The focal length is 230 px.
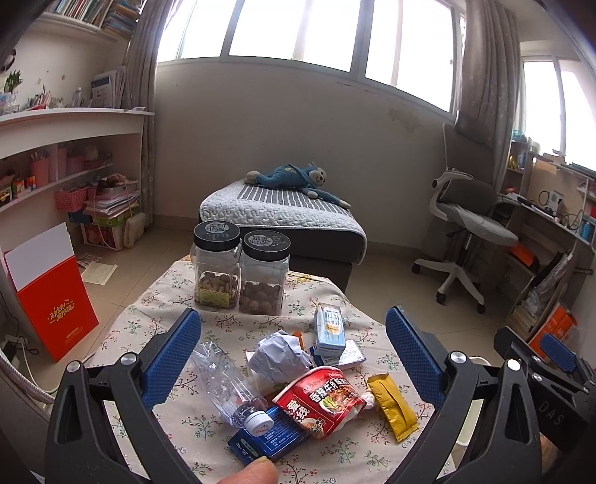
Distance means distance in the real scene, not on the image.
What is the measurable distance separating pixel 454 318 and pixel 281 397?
3.680 ft

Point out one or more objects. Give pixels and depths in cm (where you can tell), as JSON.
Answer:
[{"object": "floral-cloth table", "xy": [164, 298], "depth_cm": 45.1}, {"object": "crushed clear bottle", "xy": [227, 383]}, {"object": "light-blue milk carton", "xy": [329, 329], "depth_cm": 39.8}, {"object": "blue plush", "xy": [294, 178], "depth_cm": 99.3}, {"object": "red noodle cup", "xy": [320, 398], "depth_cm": 24.4}, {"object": "red carton", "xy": [48, 294]}]

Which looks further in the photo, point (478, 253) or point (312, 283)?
point (478, 253)

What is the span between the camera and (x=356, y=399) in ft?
0.821

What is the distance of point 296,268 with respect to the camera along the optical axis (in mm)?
791

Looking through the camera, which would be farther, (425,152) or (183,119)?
(425,152)

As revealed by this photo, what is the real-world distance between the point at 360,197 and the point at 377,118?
19.97 inches

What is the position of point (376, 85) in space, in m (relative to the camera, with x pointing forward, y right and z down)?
(1.049, 0.490, -0.957)

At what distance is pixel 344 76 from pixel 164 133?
1113 millimetres

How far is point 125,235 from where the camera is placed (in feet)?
3.356

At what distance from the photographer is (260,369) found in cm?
26.8

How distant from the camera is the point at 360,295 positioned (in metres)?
1.056

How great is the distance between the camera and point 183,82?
3.215 ft

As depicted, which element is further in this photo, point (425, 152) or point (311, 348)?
point (425, 152)

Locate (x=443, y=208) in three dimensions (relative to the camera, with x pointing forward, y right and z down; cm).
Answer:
(111.4, 87.0, -21.9)

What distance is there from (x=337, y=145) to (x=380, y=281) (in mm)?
803

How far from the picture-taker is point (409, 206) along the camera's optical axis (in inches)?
54.19

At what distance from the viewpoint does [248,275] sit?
427 mm
